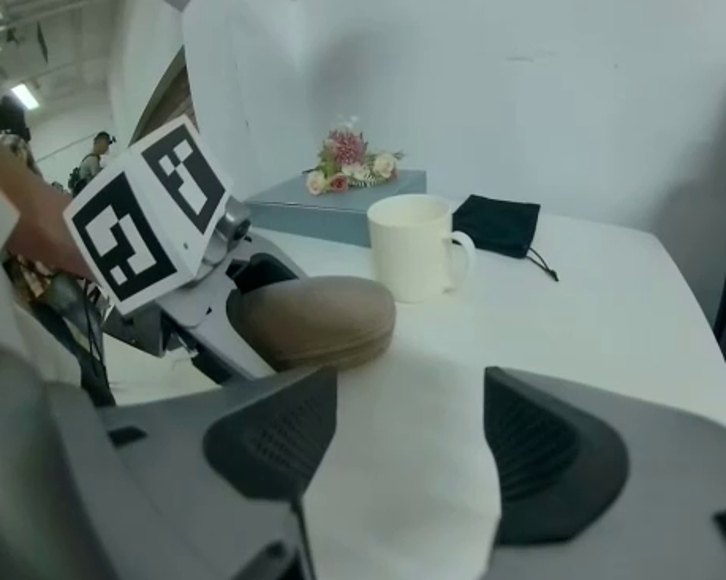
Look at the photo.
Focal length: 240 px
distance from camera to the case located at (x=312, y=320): 17.0 cm
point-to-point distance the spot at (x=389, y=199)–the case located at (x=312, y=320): 15.4 cm
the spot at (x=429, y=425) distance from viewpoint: 15.9 cm
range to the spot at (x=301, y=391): 8.0 cm
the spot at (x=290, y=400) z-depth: 7.5 cm
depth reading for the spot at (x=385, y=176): 39.4 cm
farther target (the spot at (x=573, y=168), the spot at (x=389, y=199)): the spot at (x=573, y=168)
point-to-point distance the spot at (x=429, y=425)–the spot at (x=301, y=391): 12.0 cm
